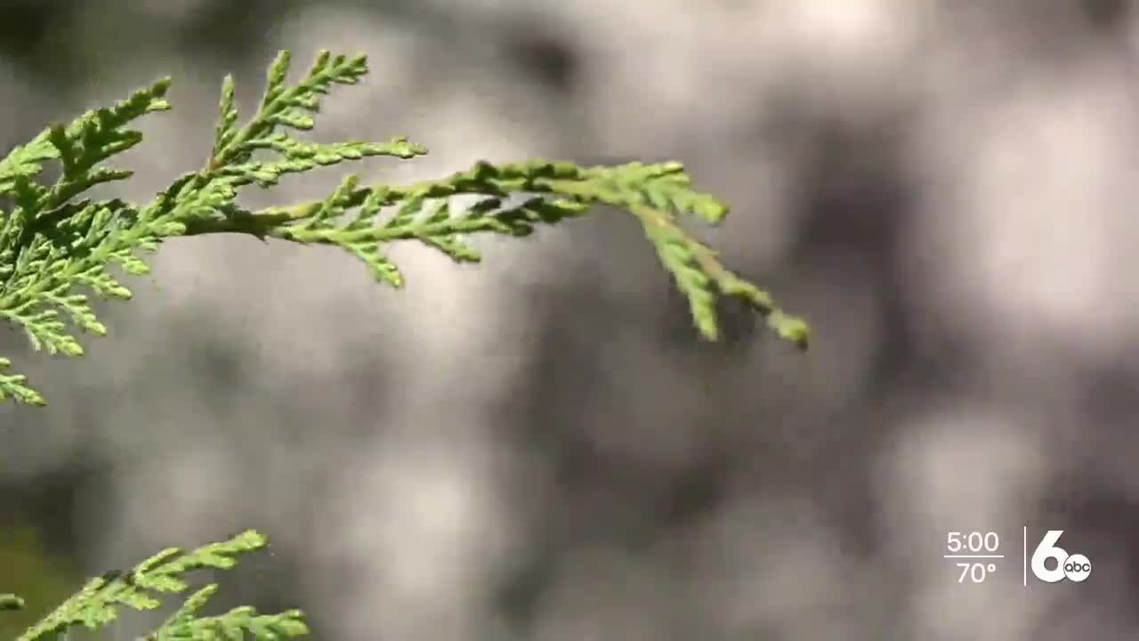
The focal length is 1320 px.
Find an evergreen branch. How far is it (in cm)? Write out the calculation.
Position in the image: (520, 219)
Endpoints: (196, 223), (806, 328)
Span in pixels = √((806 − 196)² + (328 − 223)²) = 619 px
True span ≈ 7.0 cm
Depth = focal length × true span ÷ span in pixels = 1320 × 7.0 ÷ 619 = 14.9 cm
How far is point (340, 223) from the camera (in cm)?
15.7
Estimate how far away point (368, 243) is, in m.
0.15
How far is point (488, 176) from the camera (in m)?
0.15
